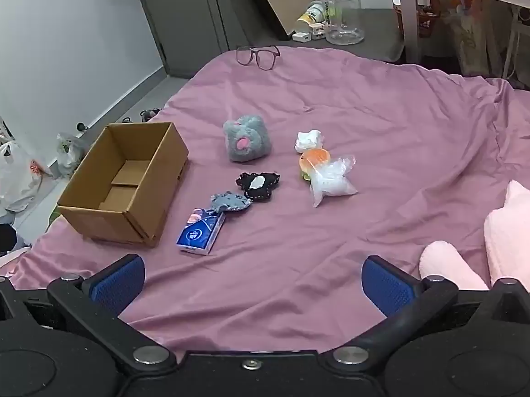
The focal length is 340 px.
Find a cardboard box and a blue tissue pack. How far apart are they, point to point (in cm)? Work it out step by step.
Cardboard box: pixel (119, 194), depth ≈ 61.1 cm
Blue tissue pack: pixel (200, 233), depth ≈ 48.8 cm
Offset across the image ≈ 18.2 cm
Depth offset = 61.1 - 48.8 = 12.3 cm
Straight-line distance = sqrt(offset across the image^2 + depth offset^2) = sqrt(18.2^2 + 12.3^2) = 22.0 cm
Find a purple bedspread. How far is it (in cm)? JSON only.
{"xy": [438, 145], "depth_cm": 52.0}
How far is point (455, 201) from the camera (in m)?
0.441
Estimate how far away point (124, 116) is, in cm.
173.9
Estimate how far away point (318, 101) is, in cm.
67.9
